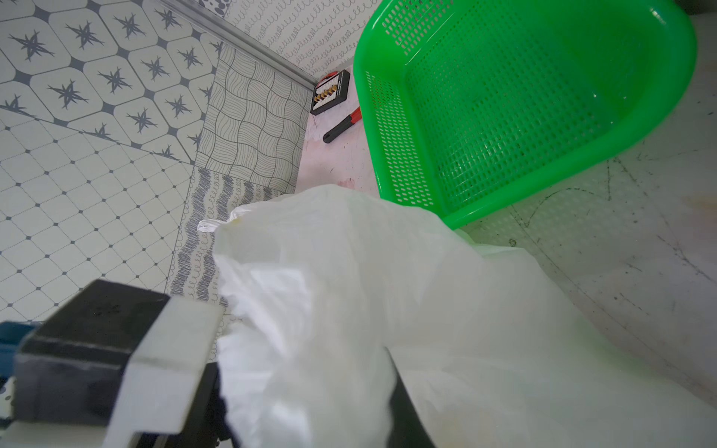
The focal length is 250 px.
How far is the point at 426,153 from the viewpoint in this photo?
0.400 metres

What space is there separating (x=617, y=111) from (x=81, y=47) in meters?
0.855

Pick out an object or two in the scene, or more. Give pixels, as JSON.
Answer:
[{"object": "green mesh basket", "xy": [503, 96]}]

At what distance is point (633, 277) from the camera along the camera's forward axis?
0.220m

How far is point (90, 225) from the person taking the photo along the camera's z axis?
0.515m

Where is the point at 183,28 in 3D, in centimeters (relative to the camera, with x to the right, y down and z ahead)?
(-40.7, -42.1, 59.4)

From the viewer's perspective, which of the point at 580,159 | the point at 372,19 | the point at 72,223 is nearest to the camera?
the point at 580,159

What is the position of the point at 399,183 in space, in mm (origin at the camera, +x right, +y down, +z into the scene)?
(60, -46, 345)

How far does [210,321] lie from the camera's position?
8.9 centimetres

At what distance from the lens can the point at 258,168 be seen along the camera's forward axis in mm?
725

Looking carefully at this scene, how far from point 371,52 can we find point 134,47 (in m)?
0.522

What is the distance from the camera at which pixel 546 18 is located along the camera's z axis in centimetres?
29.7

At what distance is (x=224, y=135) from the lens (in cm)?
66.3

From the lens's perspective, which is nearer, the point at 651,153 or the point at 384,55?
the point at 651,153

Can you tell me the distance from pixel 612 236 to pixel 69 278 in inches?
33.93

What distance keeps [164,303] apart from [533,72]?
40.7cm

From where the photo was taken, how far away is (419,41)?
43.9 cm

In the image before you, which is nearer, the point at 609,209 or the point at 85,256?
the point at 609,209
